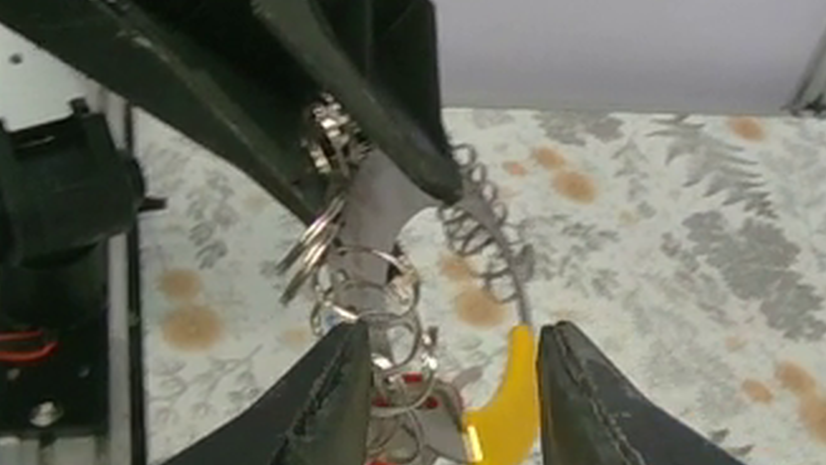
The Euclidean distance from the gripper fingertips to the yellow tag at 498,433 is 10.4 centimeters.
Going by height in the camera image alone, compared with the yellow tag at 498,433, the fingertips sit higher.
